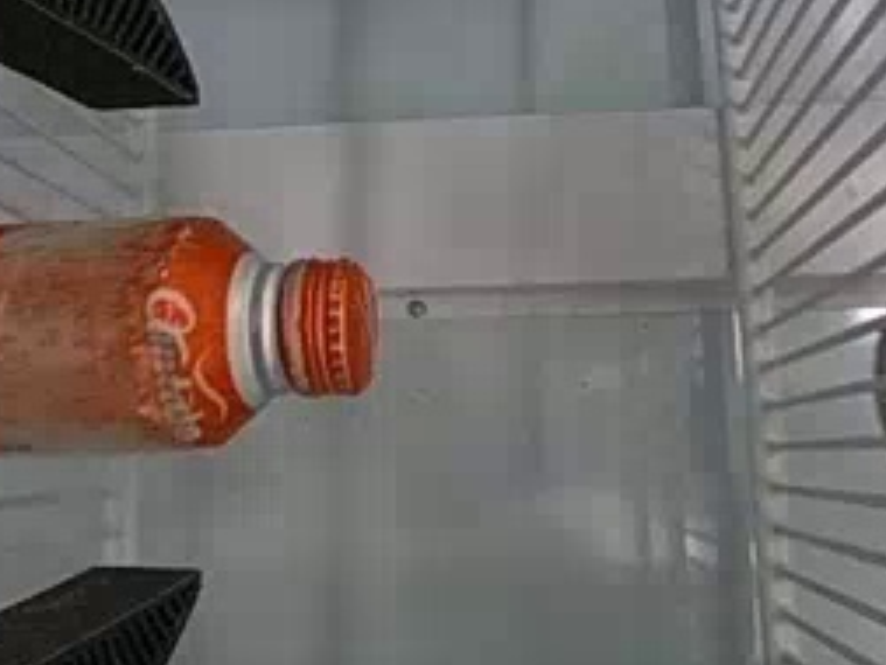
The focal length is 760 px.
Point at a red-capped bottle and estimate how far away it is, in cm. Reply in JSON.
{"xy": [82, 337], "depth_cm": 18.2}
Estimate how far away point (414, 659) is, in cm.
33.3
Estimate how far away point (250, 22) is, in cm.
39.9
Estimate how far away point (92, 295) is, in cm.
18.3
